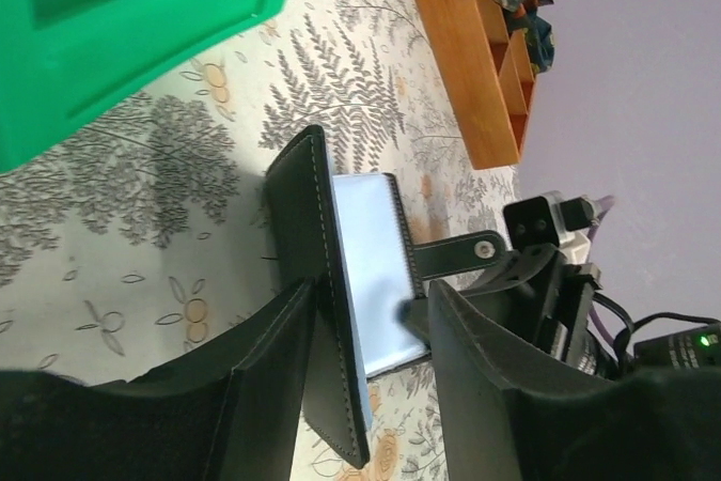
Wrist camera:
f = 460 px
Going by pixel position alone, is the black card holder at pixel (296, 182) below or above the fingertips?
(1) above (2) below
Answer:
1
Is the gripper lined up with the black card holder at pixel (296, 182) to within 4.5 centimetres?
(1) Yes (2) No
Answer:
1
